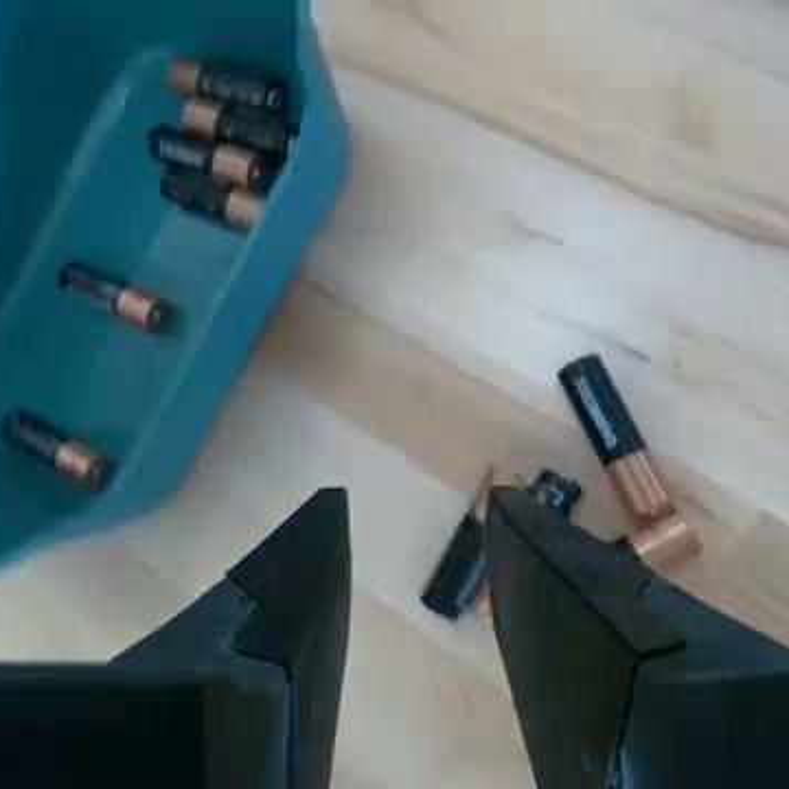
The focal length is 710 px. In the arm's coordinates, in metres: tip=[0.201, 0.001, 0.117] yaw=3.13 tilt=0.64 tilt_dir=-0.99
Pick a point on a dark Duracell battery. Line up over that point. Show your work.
Dark Duracell battery: at (235, 165)
Where the gripper would land: (530, 522)
Gap right in the image ≈ -0.096 m
Gap up in the image ≈ 0.126 m
Image right, in the arm's axes = (cos(yaw), sin(yaw)) = (cos(3.13), sin(3.13)) = (-1.000, 0.012)
Image up, in the arm's axes = (-sin(yaw), cos(yaw)) = (-0.012, -1.000)
Move = gap right × image right + gap up × image up = -0.096 × (-1.000, 0.012) + 0.126 × (-0.012, -1.000) = (0.094, -0.127) m
Target = tip + move = (0.201, 0.001) + (0.094, -0.127) = (0.295, -0.126) m
Length of the move = √(0.094² + (-0.127)²) = 0.158 m
Lined up before the move (within 0.02 m)? 0.158 ≥ 0.02, so no
